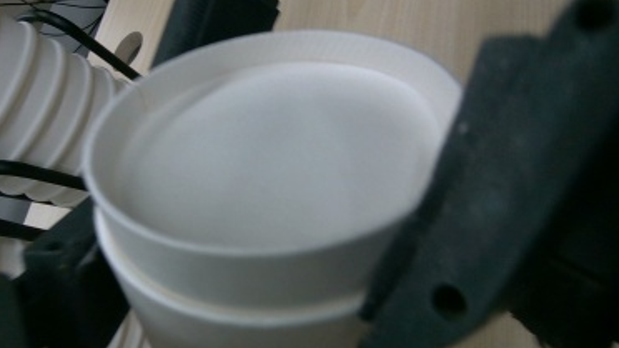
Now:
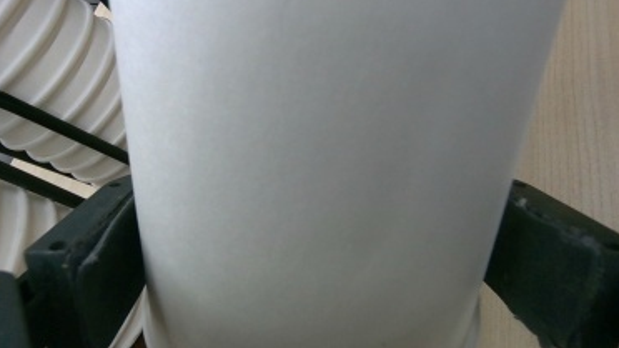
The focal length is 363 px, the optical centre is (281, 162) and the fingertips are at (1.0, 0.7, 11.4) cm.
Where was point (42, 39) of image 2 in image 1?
[49, 107]
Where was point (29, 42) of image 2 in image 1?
[37, 114]
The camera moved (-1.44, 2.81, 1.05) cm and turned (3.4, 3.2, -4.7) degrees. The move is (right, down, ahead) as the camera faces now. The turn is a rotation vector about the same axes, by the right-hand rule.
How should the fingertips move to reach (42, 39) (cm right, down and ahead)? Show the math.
Same point in image 1: (49, 107)
Lens distortion: small
With the camera's turn undone = (49, 107) rotated by (-3.4, -3.2, 4.7) degrees = (26, 107)
Disparity in y = 107 − 39 = 68 px
Pixels from centre = 107 − 162 = -55 px
Depth = (focal length × move down − pixels from centre × move ahead) ÷ disparity = (363 × 2.81 − (-55) × 1.05) ÷ 68 = (1020.03 − (-57.75)) ÷ 68 = 1077.78 ÷ 68 = 15.8 cm
Right of the camera ≈ -10.5 cm
Down from the camera ≈ -5.5 cm
Offset = (right, down, depth) − fingertips = (-10.5, -5.5, 15.8) − (1.0, 0.7, 11.4) = (-11.5, -6.2, 4.4) cm
Is that point where the fingertips would close? no
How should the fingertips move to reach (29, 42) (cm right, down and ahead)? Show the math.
Same point in image 1: (37, 114)
Lens distortion: small
With the camera's turn undone = (37, 114) rotated by (-3.4, -3.2, 4.7) degrees = (13, 113)
Disparity in y = 113 − 42 = 71 px
Pixels from centre = 113 − 162 = -49 px
Depth = (focal length × move down − pixels from centre × move ahead) ÷ disparity = (363 × 2.81 − (-49) × 1.05) ÷ 71 = (1020.03 − (-51.45)) ÷ 71 = 1071.48 ÷ 71 = 15.1 cm
Right of the camera = (x − centre x) × depth ÷ focal length = (29 − 281) × 15.1 ÷ 363 = -10.5 cm
Down from the camera = (y − centre y) × depth ÷ focal length = (42 − 162) × 15.1 ÷ 363 = -5.0 cm
Offset = (right, down, depth) − fingertips = (-10.5, -5.0, 15.1) − (1.0, 0.7, 11.4) = (-11.5, -5.7, 3.7) cm
Is that point where the fingertips would close? no
